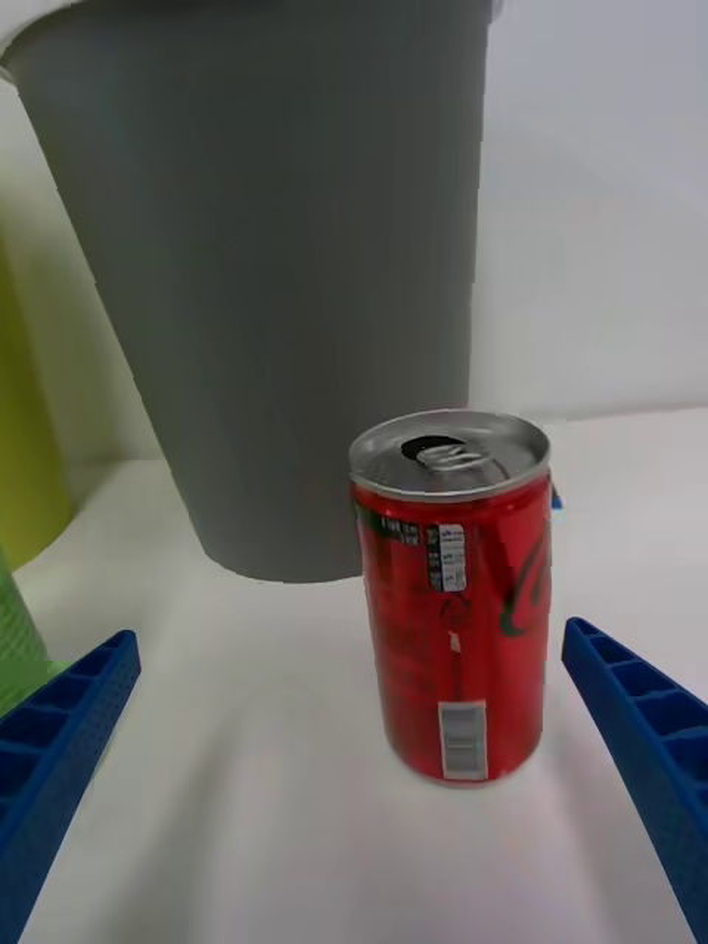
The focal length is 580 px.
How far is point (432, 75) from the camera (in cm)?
20.0
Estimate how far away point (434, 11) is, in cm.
19.0
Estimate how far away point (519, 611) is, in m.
0.15
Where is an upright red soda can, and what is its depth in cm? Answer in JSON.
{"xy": [455, 598], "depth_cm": 14.2}
